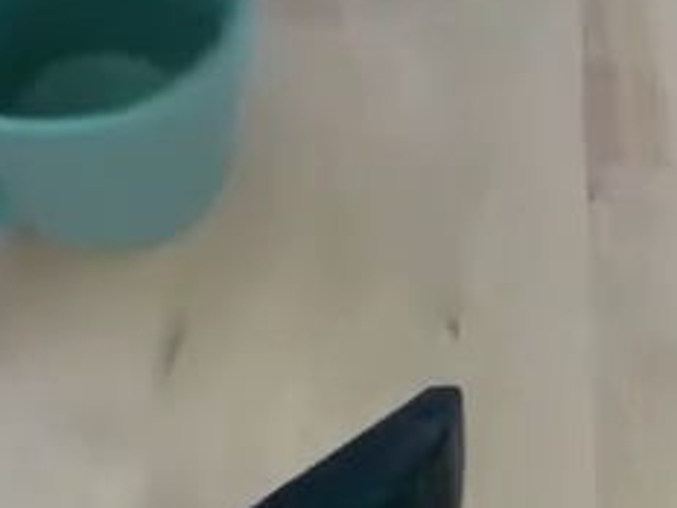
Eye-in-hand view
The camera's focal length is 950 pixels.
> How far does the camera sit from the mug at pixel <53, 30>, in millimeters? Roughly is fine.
324
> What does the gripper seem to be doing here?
It seems to be moving above a wooden surface near a teal mug, though it isn't holding the mug and the exact task isn't clear.
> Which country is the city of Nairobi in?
Nairobi is in Kenya.
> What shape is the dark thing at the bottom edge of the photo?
The part in view is roughly triangular, narrowing to a blunt tip.
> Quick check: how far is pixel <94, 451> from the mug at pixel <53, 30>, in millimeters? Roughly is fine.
131
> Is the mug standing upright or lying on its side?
The mug is standing upright.
